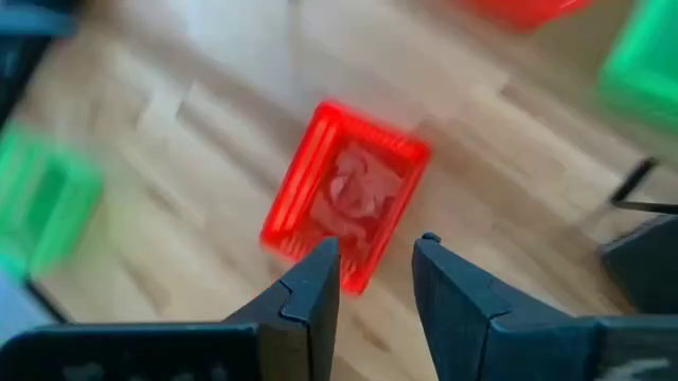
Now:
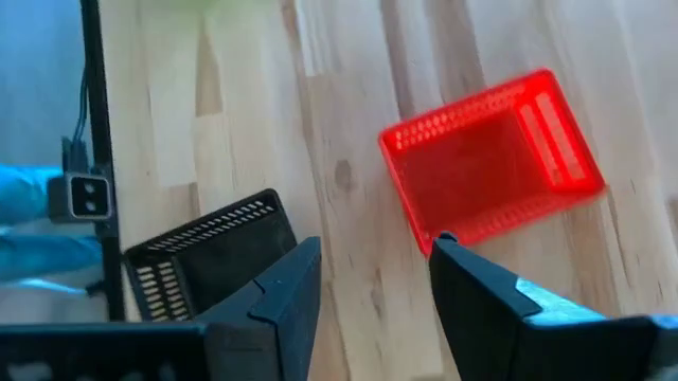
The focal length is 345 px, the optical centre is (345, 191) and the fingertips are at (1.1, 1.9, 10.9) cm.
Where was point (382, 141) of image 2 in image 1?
[265, 239]
